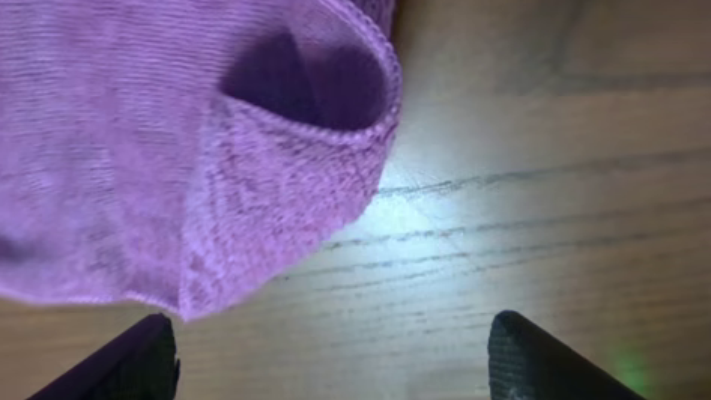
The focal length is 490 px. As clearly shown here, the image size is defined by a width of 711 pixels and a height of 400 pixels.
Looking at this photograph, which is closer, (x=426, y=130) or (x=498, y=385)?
(x=498, y=385)

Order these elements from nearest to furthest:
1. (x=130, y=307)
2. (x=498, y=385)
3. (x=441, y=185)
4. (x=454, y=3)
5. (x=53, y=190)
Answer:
(x=498, y=385) < (x=454, y=3) < (x=441, y=185) < (x=53, y=190) < (x=130, y=307)

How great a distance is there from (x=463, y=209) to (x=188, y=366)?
0.510ft

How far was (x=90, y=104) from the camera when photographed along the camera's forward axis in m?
0.164

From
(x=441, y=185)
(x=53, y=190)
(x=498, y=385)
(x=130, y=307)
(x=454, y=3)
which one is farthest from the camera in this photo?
(x=130, y=307)

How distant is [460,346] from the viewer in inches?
7.73

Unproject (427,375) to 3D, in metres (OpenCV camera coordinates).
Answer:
(0.029, 0.072, 0.207)

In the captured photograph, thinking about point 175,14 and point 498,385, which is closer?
point 498,385

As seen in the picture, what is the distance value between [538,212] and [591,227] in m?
0.017

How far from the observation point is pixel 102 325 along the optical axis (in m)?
0.231

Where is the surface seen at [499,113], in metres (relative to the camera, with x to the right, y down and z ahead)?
(0.042, -0.026, 0.146)

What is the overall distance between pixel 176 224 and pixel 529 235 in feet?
0.414

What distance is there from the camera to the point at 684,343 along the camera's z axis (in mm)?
177

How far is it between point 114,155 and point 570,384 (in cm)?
16.2

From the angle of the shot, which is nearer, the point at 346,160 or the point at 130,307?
the point at 346,160

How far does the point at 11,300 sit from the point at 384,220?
19.6 cm

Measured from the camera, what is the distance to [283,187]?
14.1cm

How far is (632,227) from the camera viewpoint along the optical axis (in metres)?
0.158

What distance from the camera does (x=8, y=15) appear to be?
0.152 metres

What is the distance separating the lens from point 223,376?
23.3cm

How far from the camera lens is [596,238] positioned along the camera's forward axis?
0.162 m

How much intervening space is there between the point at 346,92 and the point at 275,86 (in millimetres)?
24

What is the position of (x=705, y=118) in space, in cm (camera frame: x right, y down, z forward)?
(9.6, -2.3, 13.8)
